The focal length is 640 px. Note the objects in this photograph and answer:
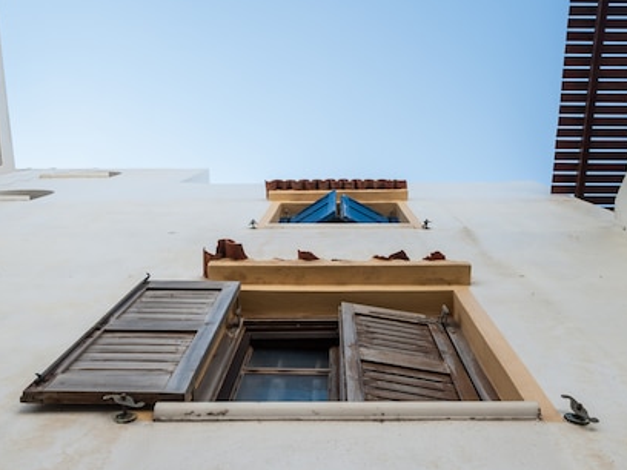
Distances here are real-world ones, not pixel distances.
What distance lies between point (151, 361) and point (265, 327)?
4.38ft

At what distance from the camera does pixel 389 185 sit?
923cm

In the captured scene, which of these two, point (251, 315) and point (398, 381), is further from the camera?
point (251, 315)

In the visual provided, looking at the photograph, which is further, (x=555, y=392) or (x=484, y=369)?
(x=484, y=369)

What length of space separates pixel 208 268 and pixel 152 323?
1049mm

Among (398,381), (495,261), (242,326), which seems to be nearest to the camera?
(398,381)

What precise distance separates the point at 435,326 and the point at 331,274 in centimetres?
85

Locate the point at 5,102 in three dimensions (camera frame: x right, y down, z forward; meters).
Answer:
(-6.15, -2.65, 12.95)

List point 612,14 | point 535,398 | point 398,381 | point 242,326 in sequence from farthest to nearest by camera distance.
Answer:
1. point 612,14
2. point 242,326
3. point 398,381
4. point 535,398

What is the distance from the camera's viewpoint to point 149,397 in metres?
2.89

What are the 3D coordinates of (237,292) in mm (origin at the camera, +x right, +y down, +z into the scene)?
(-523, 398, 4409)

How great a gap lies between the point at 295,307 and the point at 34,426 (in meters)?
2.16

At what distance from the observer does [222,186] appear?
10493mm

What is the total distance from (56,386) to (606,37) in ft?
29.6

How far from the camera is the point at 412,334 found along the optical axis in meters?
4.20

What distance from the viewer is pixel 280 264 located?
15.3ft

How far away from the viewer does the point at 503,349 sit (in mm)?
3505

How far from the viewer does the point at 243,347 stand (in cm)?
427

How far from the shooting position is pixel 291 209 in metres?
8.68

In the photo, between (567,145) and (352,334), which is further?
(567,145)

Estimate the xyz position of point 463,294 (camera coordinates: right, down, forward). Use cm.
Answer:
(106, 42, 450)

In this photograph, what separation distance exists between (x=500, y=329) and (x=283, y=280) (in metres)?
1.60

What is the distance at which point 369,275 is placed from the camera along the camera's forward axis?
4672 millimetres
